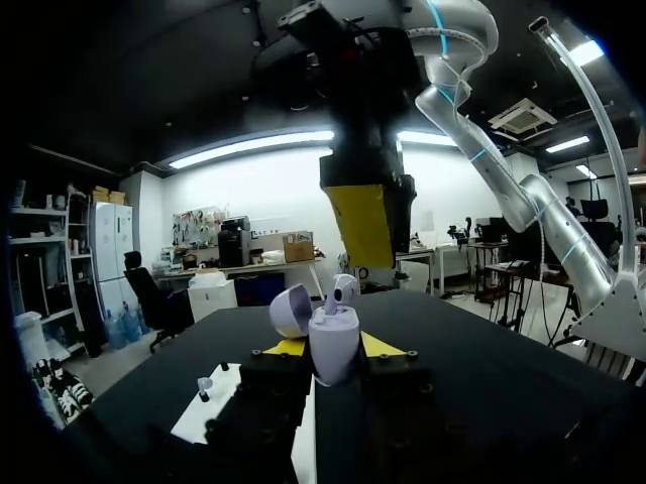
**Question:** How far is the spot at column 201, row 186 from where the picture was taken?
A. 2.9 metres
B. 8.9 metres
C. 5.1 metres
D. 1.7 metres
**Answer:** A. 2.9 metres

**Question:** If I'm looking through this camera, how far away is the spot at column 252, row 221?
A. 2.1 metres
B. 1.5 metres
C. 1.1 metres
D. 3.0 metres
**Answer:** D. 3.0 metres

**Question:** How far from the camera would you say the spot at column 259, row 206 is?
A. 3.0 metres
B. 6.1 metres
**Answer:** A. 3.0 metres

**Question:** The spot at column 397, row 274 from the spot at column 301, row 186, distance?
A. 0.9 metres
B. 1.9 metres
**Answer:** B. 1.9 metres

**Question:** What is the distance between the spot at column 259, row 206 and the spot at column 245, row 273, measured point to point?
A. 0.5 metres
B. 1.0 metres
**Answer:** B. 1.0 metres

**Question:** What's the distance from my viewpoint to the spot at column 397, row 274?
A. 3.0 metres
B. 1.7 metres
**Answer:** A. 3.0 metres

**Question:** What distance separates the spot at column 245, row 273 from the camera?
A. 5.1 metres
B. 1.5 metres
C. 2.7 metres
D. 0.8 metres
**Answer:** C. 2.7 metres

